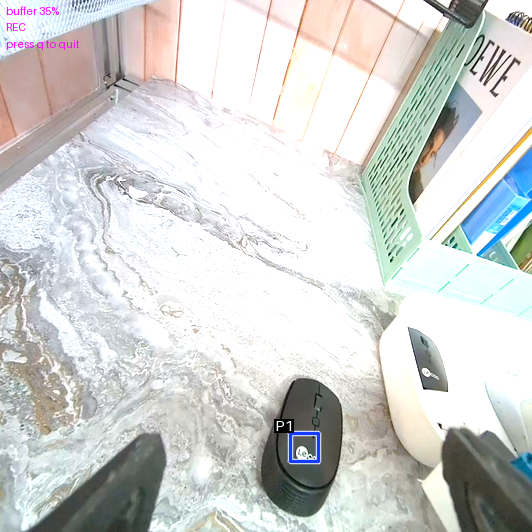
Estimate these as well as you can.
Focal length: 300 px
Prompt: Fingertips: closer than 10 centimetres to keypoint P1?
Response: No

